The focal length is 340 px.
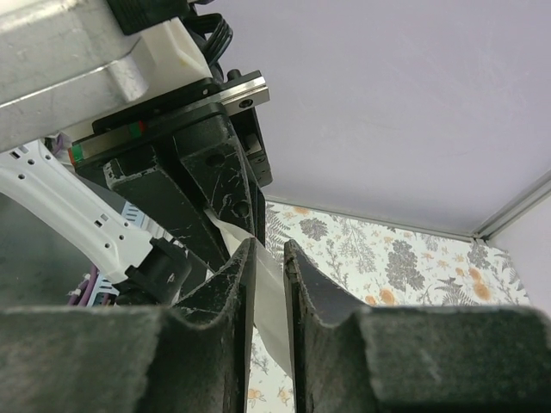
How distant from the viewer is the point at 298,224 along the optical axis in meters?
0.701

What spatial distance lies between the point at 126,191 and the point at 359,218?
27.91 inches

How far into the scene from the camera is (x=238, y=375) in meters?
0.077

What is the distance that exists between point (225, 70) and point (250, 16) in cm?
9.6

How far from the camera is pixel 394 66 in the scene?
54.4cm

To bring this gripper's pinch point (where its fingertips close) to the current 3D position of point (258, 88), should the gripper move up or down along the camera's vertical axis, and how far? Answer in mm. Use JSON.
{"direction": "up", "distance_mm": 65}

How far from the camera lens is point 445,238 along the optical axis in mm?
789

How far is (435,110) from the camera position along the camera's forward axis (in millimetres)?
604

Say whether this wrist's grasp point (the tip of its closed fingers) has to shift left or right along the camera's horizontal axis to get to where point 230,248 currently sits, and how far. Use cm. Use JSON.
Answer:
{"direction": "left", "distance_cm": 1.9}

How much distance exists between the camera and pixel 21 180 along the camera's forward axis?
33.7 cm

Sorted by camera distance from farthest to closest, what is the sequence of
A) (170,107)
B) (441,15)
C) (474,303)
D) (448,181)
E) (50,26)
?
(448,181) → (474,303) → (441,15) → (170,107) → (50,26)

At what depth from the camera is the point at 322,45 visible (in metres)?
0.520

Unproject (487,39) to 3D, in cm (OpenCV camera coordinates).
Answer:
(32.5, -25.7, 50.8)

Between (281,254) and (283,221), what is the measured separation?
0.079 meters

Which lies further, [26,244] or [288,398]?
[26,244]

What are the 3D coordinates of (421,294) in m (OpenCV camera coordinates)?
(0.295, 0.174, 0.671)

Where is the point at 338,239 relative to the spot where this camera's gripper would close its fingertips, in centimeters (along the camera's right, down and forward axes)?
(13.7, 4.9, 55.4)

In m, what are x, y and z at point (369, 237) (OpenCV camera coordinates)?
(0.207, 0.065, 0.728)

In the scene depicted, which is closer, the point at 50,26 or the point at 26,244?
the point at 50,26

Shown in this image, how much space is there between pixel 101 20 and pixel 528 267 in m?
0.936

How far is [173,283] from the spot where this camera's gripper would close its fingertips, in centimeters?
31.3

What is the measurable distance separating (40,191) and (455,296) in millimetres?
732

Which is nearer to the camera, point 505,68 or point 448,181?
point 505,68

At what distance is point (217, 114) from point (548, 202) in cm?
86.7

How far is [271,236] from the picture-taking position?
0.664 m

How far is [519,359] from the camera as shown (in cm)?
3.1

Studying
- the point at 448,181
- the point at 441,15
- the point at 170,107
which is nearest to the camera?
the point at 170,107
